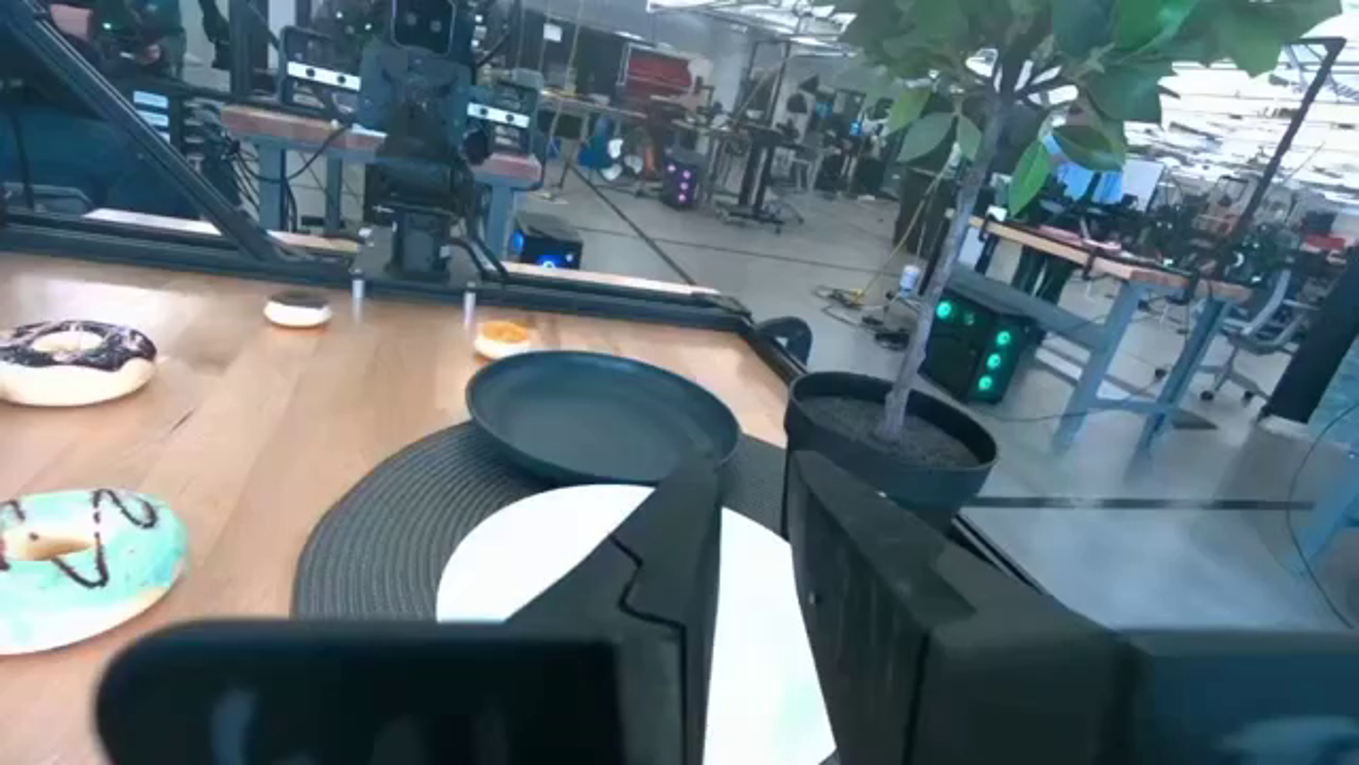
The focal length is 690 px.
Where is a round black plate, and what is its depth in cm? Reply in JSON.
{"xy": [591, 415], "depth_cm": 52.8}
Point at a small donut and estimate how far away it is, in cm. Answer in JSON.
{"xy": [92, 542], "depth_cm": 28.4}
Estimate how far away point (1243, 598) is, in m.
2.26
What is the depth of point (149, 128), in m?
0.59
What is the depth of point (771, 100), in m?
4.22
